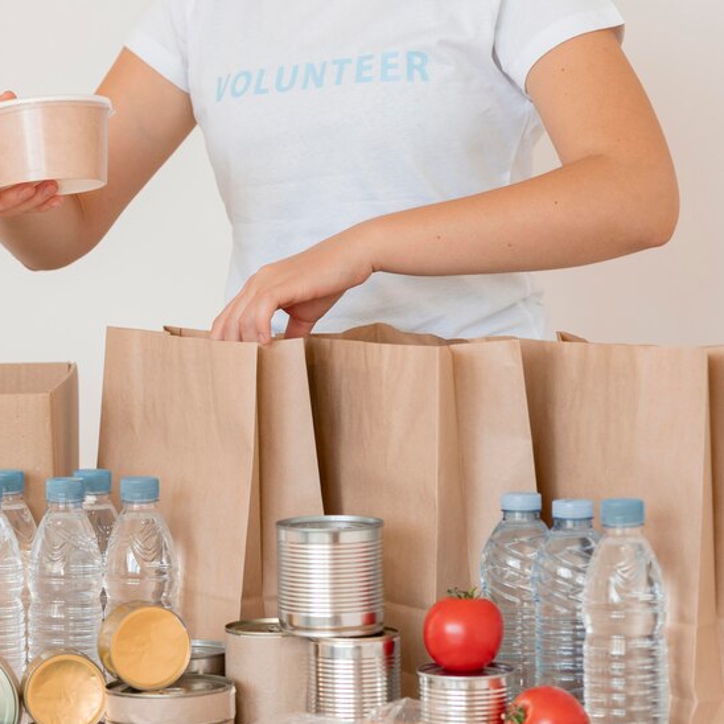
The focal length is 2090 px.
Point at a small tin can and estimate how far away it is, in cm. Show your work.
Location: (173, 703)
Edges: (107, 708), (234, 699)
Size in the image = √((234 - 107)² + (708 - 699)²) = 127 px
Actual size ≈ 9.9 cm
Depth = focal length · actual size / size in the image = 2090 · 9.9 / 127 = 162.9 cm
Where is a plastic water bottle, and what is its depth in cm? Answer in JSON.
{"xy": [625, 655], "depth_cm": 158.7}
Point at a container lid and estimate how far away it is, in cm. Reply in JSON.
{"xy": [41, 102], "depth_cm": 181.8}
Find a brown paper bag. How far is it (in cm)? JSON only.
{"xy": [651, 464], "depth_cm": 163.7}
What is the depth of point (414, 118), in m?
2.159
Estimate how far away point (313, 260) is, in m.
1.899
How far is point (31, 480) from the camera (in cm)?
193.8
